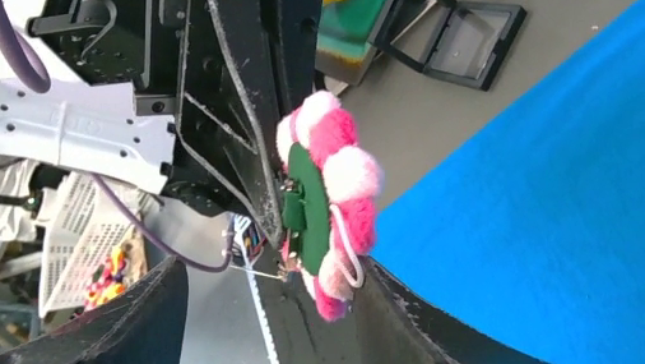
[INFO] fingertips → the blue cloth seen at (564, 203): 25.7 cm.
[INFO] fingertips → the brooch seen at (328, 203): 2.5 cm.
